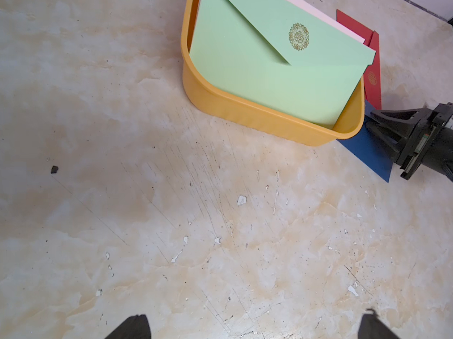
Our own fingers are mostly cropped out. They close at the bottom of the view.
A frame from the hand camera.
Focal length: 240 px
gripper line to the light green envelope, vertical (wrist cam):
99 millimeters up
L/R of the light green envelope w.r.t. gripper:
Right
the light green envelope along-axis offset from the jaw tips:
261 millimeters
